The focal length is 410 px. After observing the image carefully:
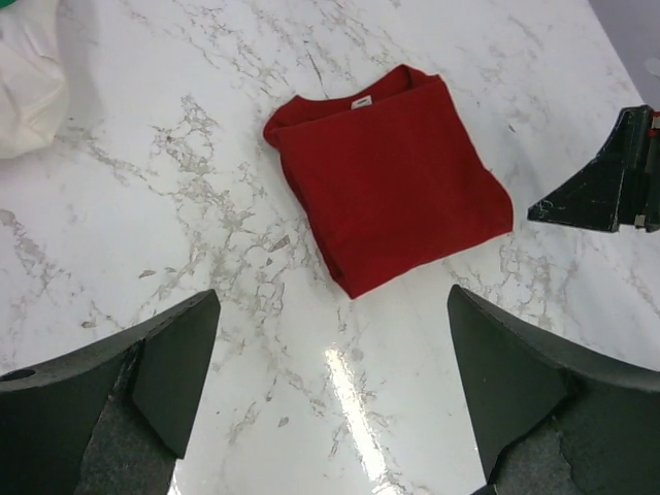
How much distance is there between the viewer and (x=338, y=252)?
0.40 metres

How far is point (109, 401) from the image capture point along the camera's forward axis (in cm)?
7.9

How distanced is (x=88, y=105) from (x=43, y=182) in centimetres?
8.8

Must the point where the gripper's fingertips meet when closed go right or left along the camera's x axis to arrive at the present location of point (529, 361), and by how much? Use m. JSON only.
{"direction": "right", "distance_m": 0.044}

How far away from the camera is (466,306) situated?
12.9cm

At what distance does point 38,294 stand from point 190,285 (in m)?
0.12

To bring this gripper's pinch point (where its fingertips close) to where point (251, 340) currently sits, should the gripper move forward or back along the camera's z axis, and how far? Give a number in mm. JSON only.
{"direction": "forward", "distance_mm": 228}

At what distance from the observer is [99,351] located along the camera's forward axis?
8.9 centimetres

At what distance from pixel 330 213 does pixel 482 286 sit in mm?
201

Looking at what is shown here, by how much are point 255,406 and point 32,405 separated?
1.077ft

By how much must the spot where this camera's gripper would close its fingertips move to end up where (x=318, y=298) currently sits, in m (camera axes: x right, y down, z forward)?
(-0.016, 0.031, 0.256)

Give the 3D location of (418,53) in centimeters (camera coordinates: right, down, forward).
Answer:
(10.8, -25.8, 52.8)

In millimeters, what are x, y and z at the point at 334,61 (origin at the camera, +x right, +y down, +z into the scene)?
(-2, -227, 487)

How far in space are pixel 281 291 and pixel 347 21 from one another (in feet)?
1.17

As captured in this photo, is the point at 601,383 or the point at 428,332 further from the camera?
the point at 428,332

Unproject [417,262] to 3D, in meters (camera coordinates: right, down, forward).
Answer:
(0.083, 0.013, 0.412)

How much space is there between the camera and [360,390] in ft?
1.29

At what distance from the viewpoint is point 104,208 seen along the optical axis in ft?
1.22

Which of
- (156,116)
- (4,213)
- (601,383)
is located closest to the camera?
(601,383)

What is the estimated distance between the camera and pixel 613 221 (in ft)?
1.09

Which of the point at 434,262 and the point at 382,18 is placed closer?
the point at 434,262

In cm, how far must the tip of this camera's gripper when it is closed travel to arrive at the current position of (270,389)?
25.4

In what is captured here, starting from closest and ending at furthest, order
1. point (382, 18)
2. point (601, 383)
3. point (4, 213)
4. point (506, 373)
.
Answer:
point (601, 383) → point (506, 373) → point (4, 213) → point (382, 18)

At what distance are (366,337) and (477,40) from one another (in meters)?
0.45

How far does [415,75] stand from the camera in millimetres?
496

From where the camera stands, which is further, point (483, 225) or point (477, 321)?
point (483, 225)

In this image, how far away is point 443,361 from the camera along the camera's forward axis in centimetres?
42.5
